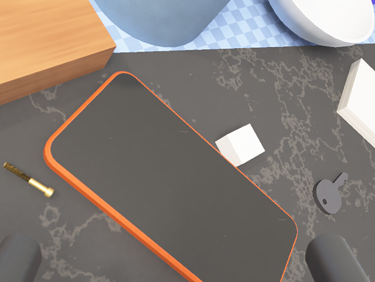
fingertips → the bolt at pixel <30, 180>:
3 inches
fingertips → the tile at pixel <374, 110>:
11 inches
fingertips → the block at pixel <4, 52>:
4 inches
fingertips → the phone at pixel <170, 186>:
3 inches
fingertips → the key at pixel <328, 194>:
7 inches
